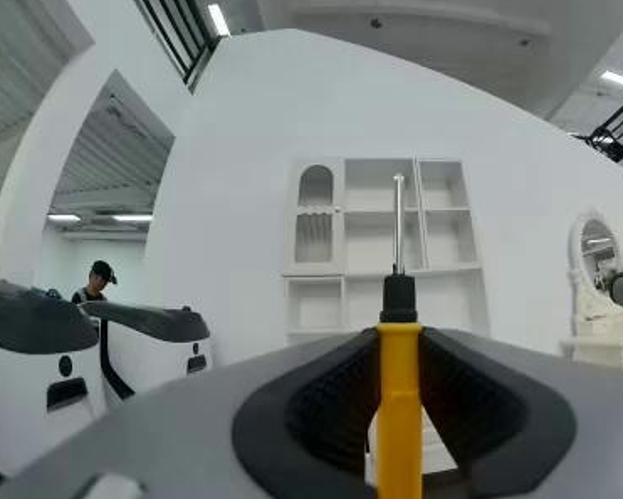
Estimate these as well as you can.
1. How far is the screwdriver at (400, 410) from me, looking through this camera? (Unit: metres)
0.10 metres.
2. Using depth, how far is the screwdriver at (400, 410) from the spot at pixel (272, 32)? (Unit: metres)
2.98 metres.
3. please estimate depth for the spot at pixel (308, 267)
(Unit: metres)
1.21 metres.
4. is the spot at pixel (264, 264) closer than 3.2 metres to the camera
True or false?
True.
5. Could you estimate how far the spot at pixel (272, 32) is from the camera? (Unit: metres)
2.07 metres.
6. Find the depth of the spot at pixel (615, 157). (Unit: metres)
2.15 metres.
